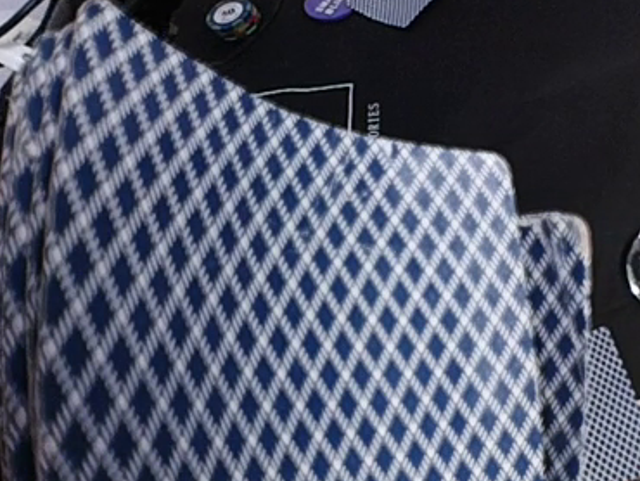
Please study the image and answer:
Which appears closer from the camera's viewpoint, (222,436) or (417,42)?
(222,436)

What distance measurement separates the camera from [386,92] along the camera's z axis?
0.404 metres

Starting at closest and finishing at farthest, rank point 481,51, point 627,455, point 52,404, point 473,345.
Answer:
1. point 52,404
2. point 473,345
3. point 627,455
4. point 481,51

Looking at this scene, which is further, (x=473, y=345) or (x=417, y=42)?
(x=417, y=42)

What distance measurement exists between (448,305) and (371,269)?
0.011 metres

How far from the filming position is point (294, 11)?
47.0 cm

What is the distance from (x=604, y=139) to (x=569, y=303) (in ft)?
1.058

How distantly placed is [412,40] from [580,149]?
15.4 cm

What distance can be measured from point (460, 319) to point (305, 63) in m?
0.400

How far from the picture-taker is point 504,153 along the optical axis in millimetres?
358

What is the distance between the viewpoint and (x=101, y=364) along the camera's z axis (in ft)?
0.149

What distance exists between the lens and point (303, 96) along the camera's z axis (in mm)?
421

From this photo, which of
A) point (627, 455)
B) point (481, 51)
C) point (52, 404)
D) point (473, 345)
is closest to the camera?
point (52, 404)

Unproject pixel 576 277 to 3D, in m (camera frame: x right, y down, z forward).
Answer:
(0.032, 0.005, 0.069)

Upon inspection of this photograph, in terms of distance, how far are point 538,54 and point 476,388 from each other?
1.261ft

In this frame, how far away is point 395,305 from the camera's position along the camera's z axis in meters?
0.062

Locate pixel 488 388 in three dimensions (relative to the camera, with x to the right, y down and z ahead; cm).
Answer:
(1.9, 1.7, 6.5)

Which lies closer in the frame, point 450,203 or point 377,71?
point 450,203

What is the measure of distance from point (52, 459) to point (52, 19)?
0.844ft

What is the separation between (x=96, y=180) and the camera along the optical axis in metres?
0.047

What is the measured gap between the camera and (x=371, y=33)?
436 millimetres

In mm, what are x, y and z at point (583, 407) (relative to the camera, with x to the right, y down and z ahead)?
(33, 21, 66)

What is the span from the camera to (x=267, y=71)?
444mm
